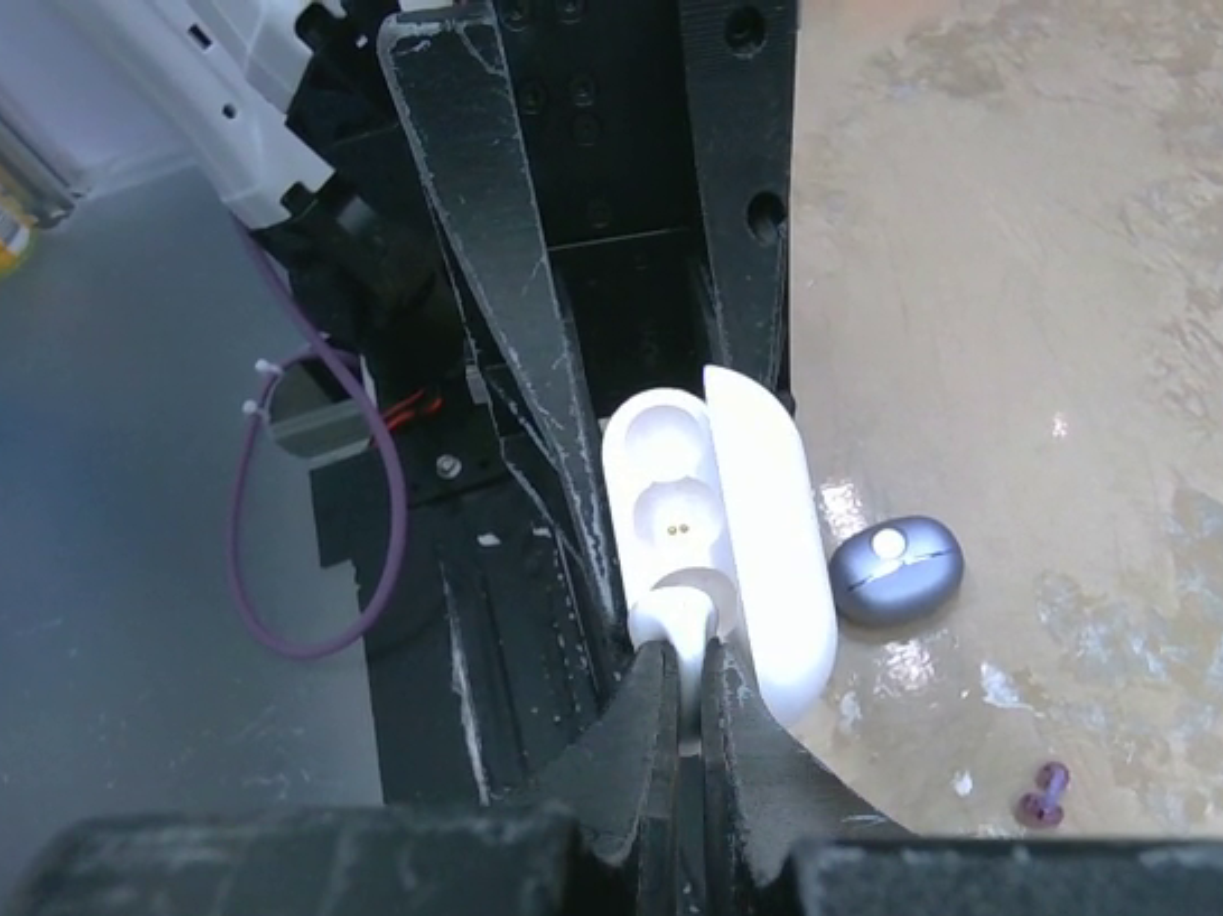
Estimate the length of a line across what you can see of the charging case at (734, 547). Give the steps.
True span ~ 3.7 cm
Edges: (620, 568), (819, 532)
Span in pixels = sqrt((819 - 620)**2 + (568 - 532)**2) = 202 px
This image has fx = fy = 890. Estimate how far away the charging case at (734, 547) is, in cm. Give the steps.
Distance = focal length * true span / span in pixels = 890 * 3.7 / 202 = 16.3 cm
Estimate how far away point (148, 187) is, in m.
0.641
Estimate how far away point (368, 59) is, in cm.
26.8
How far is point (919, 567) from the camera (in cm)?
40.7
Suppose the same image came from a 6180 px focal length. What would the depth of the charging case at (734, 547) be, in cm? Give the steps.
Distance = focal length * true span / span in pixels = 6180 * 3.7 / 202 = 113.2 cm
